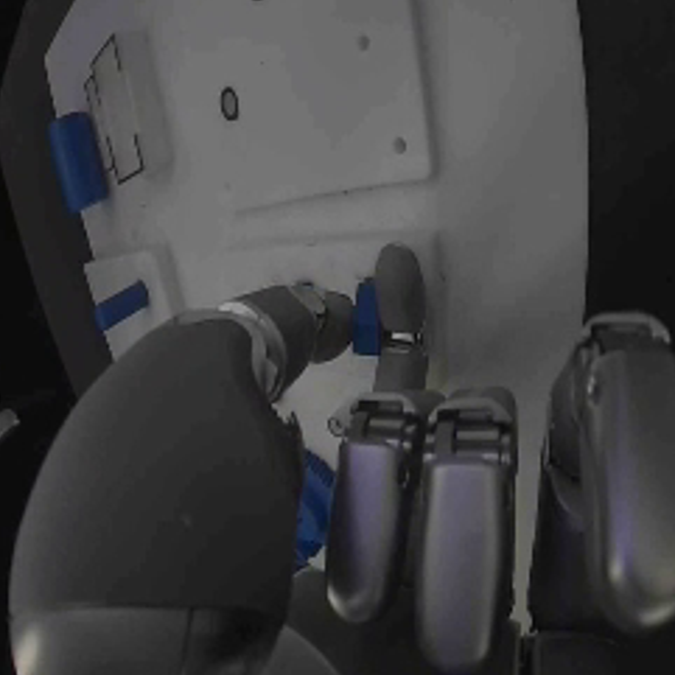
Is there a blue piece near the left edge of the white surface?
Yes, there's a blue piece over on the left.

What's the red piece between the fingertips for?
It's blue, not red; purpose isn't clear.

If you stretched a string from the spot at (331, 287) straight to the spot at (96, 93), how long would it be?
It's about 0.194 meters.

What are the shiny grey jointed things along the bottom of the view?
robot hand fingers

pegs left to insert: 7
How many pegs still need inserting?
7 pegs

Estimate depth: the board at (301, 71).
The depth is 0.130 meters.

